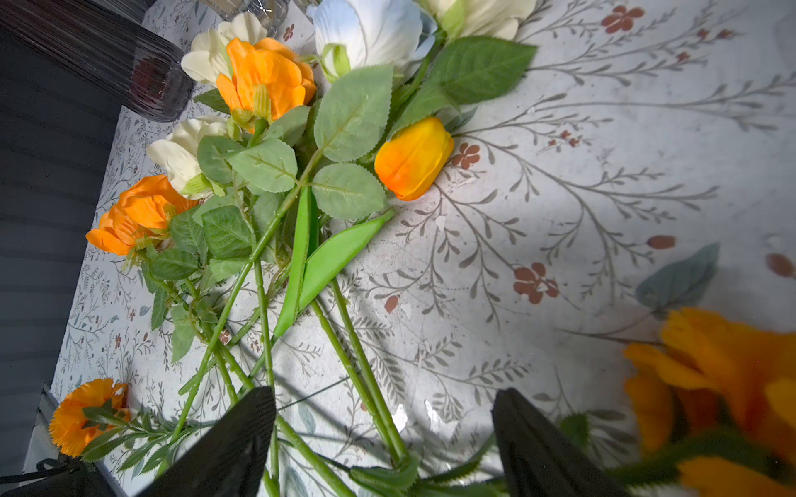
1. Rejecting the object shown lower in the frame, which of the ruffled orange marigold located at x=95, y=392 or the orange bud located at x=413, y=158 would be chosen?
the orange bud
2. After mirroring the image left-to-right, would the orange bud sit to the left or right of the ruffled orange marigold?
left
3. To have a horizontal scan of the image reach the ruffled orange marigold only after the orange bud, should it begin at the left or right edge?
right
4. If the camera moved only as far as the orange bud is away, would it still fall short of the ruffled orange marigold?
yes
